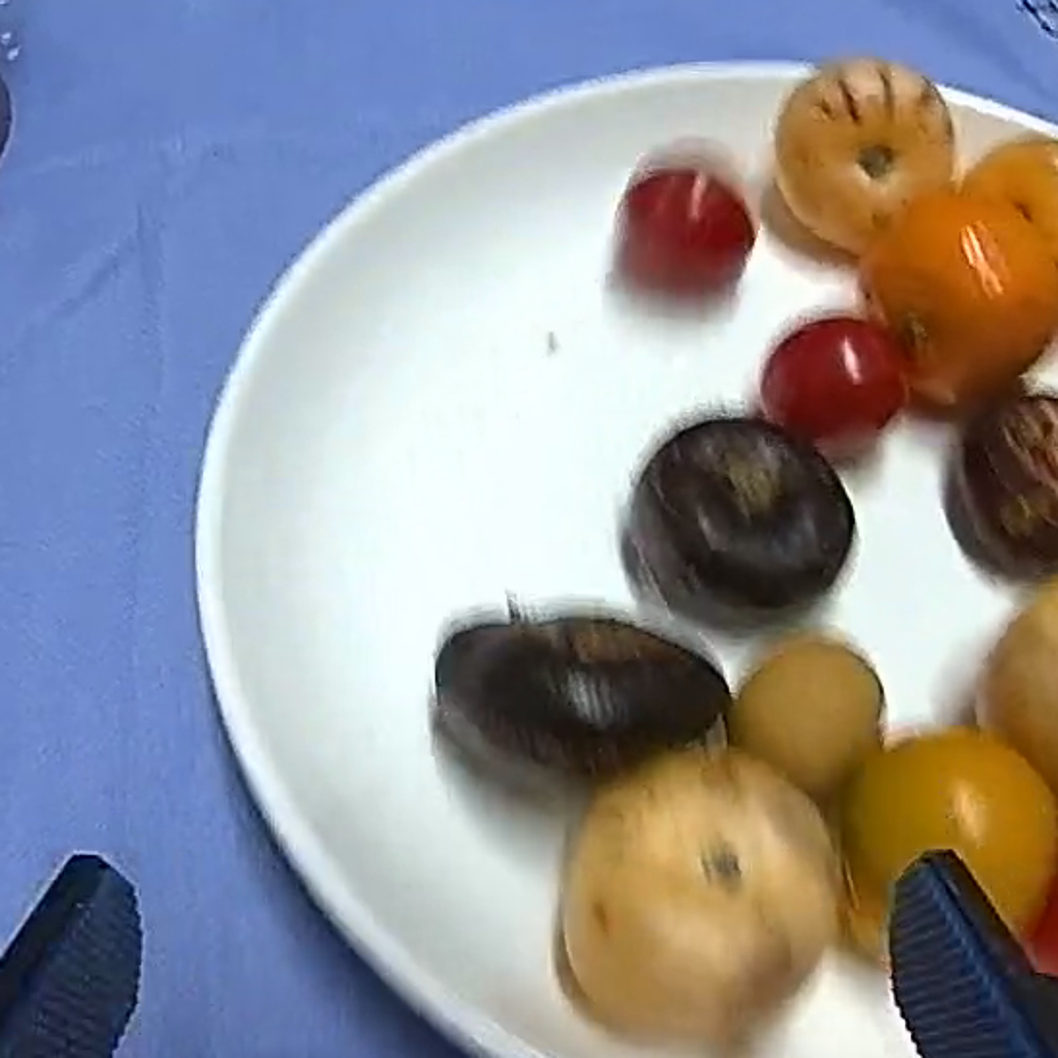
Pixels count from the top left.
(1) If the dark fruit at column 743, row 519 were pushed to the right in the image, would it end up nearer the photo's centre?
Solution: no
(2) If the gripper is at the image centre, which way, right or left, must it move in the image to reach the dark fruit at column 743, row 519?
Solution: right
